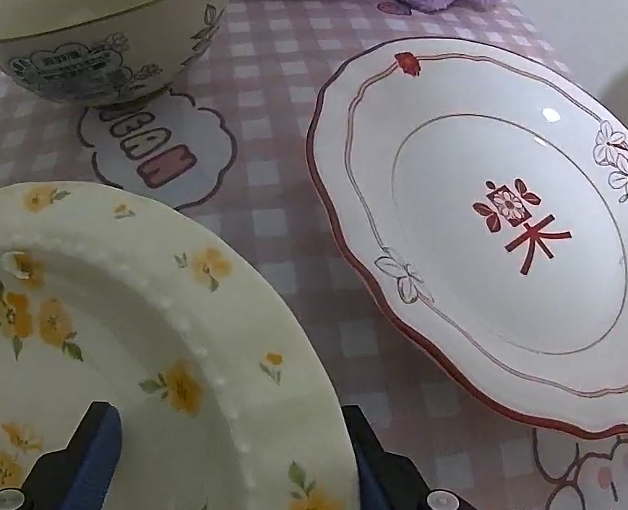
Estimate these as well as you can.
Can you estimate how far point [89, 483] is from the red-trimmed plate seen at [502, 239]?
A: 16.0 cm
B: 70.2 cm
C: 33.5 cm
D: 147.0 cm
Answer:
A
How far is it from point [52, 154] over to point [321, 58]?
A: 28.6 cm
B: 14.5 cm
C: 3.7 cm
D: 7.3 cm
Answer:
B
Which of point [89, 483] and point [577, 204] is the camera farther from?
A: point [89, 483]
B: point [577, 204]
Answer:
B
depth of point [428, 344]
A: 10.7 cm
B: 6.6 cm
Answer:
A
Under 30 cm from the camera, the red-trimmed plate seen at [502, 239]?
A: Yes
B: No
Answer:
A
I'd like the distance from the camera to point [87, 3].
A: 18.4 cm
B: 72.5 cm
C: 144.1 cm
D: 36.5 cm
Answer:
A
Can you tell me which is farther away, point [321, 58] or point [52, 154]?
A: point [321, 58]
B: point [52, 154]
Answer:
A
